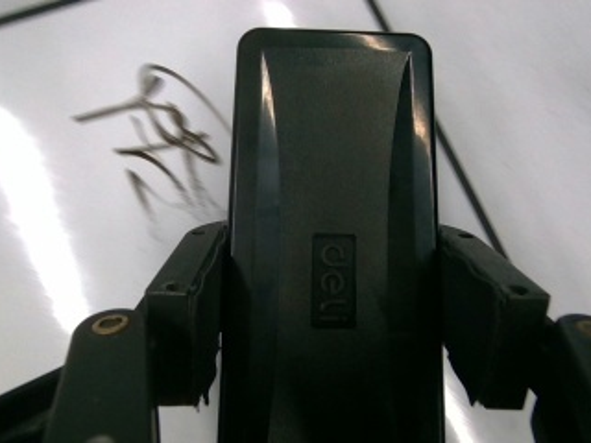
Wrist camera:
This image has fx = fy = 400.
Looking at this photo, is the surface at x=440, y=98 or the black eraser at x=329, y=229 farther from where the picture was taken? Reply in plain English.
From the camera's viewpoint, the farther of the surface at x=440, y=98 and the black eraser at x=329, y=229 is the surface at x=440, y=98.
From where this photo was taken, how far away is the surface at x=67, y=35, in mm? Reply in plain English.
Looking through the camera, the surface at x=67, y=35 is about 122 mm away.
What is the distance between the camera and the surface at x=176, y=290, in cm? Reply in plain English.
Relative to the camera, the surface at x=176, y=290 sits at a depth of 6.4 cm.
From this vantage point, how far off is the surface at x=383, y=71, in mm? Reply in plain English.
The surface at x=383, y=71 has a depth from the camera of 86 mm.
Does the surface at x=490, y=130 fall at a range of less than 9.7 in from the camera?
Yep
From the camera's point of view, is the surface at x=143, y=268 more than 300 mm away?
Nope
